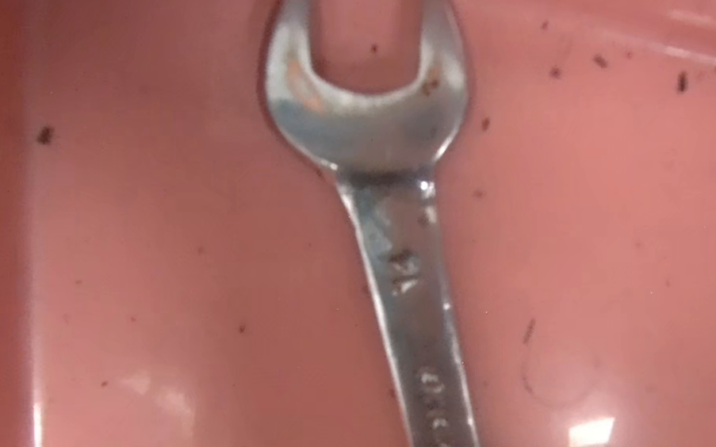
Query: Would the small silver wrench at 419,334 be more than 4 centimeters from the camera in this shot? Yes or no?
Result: yes
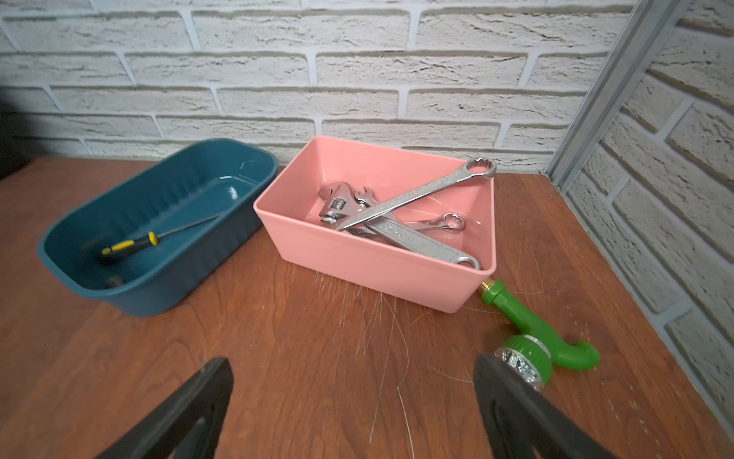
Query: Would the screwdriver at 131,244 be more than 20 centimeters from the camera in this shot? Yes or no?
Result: yes
